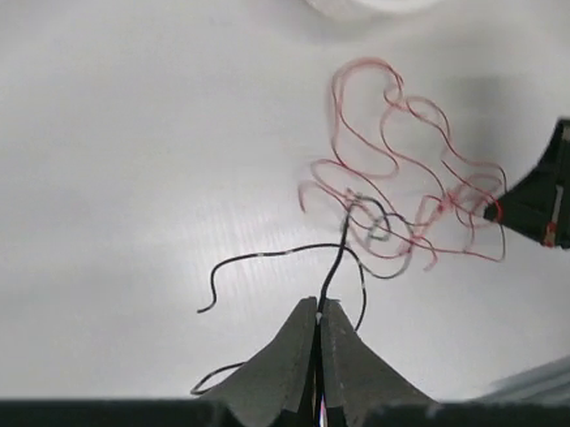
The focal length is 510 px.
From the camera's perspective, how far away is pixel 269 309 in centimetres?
41.7

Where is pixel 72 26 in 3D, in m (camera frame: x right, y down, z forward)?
(-0.154, -0.136, 0.394)

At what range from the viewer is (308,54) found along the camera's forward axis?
0.443 metres

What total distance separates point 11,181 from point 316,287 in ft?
0.789

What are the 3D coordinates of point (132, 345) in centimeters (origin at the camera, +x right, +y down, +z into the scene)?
(-11.4, 10.0, 38.7)

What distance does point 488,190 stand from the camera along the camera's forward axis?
484mm

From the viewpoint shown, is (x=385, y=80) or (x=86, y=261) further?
(x=385, y=80)

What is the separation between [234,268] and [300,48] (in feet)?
0.634

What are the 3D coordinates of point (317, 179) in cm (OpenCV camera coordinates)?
(2.8, -2.9, 43.7)

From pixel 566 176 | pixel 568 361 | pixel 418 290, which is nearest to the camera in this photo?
pixel 566 176

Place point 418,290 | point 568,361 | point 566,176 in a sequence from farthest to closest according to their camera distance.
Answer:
1. point 568,361
2. point 418,290
3. point 566,176

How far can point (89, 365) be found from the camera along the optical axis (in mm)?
378

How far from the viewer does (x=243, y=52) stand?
42.8cm

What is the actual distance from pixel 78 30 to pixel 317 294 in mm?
272

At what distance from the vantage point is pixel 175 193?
404 millimetres

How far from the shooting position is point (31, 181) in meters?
0.378

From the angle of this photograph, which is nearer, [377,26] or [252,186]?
[252,186]

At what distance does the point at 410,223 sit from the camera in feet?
1.503

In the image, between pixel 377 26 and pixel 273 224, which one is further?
pixel 377 26

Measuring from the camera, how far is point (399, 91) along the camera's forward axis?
0.465 metres

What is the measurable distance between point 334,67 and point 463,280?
0.228 meters

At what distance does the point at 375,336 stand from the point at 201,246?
17.0 cm

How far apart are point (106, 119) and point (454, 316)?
343 mm
